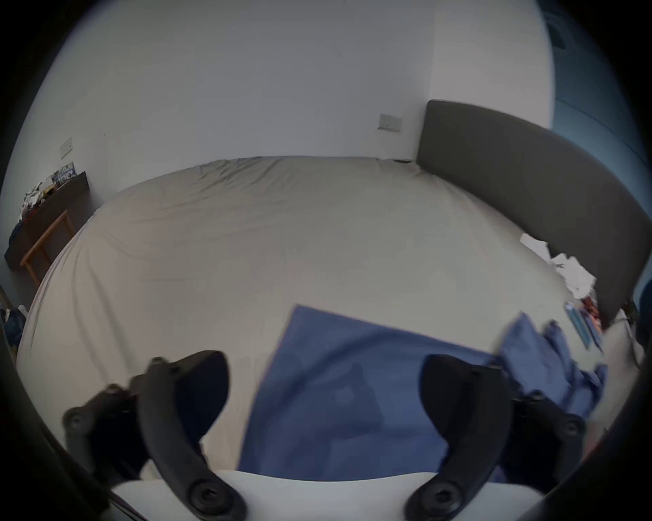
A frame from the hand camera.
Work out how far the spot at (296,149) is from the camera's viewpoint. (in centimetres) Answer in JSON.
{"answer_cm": 93}
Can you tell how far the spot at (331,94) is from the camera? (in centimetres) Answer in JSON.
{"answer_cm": 77}
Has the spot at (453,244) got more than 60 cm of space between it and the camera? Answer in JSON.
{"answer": false}
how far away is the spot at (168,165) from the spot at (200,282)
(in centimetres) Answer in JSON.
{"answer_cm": 98}
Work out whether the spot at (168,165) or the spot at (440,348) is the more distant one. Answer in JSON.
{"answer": "spot at (168,165)"}
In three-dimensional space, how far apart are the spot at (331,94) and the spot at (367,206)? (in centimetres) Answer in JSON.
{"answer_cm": 81}
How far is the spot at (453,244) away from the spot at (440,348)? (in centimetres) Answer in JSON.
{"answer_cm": 28}
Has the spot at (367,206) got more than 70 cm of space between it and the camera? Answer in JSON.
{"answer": false}
